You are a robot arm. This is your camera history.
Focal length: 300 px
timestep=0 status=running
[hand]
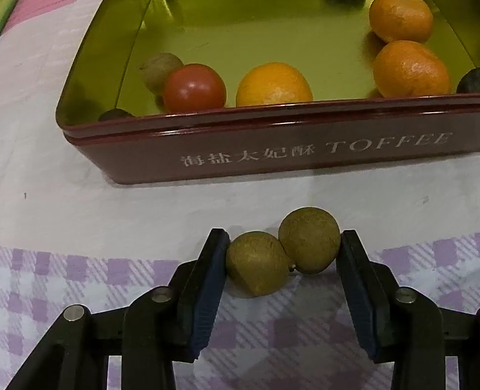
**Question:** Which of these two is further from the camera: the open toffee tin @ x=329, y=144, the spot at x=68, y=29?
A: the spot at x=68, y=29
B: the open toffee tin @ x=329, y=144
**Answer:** A: the spot at x=68, y=29

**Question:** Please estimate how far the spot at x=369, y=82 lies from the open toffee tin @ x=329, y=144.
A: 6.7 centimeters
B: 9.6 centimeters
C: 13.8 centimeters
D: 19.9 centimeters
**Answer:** A: 6.7 centimeters

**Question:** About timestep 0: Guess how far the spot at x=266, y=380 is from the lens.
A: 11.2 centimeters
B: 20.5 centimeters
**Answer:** A: 11.2 centimeters

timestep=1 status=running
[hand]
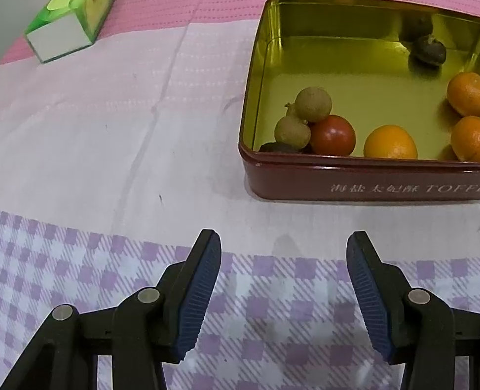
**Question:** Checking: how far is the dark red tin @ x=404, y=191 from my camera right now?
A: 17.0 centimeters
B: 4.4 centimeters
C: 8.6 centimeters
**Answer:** A: 17.0 centimeters

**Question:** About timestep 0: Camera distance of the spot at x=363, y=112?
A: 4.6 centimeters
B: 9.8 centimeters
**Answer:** B: 9.8 centimeters

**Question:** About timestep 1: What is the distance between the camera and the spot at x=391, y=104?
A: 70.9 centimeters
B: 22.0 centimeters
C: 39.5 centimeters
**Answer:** B: 22.0 centimeters

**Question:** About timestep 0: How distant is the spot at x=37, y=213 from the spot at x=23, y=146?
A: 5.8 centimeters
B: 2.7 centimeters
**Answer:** A: 5.8 centimeters

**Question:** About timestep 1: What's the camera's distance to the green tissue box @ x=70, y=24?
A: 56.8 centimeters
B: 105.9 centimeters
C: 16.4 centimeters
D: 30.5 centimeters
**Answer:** D: 30.5 centimeters

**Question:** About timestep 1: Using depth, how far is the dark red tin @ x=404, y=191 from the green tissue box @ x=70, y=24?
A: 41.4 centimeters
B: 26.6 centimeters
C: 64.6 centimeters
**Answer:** A: 41.4 centimeters

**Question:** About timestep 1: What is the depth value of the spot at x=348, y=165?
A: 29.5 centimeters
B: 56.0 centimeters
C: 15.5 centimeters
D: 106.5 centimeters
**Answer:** C: 15.5 centimeters

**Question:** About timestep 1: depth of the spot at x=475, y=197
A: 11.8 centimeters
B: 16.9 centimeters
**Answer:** B: 16.9 centimeters

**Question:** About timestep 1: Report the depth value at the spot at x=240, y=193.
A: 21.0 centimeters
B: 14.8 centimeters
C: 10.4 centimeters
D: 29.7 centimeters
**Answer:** A: 21.0 centimeters

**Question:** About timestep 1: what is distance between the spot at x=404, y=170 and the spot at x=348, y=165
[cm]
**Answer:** 3.3 centimeters

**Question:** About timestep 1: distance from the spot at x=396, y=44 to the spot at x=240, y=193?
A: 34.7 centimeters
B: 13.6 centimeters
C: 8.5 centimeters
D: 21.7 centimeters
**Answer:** D: 21.7 centimeters

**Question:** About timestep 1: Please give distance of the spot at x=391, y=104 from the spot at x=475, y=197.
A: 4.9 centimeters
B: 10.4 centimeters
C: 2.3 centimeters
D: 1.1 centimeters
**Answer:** B: 10.4 centimeters

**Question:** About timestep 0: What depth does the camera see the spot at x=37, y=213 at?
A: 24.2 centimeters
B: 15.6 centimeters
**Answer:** B: 15.6 centimeters

